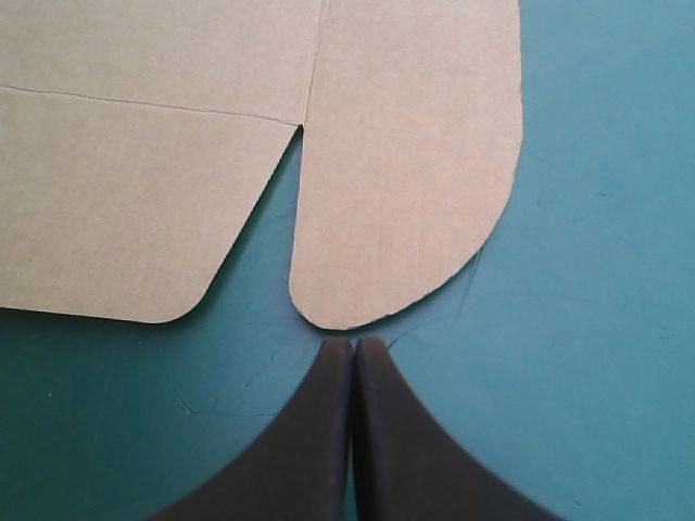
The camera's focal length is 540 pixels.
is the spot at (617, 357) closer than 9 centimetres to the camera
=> No
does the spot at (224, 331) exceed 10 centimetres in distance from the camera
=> Yes
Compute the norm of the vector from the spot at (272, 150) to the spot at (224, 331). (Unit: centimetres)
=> 7.9 centimetres
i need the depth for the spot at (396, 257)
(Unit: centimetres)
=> 21.3 centimetres
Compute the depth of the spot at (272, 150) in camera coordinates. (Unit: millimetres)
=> 231 millimetres
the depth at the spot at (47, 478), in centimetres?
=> 19.3 centimetres
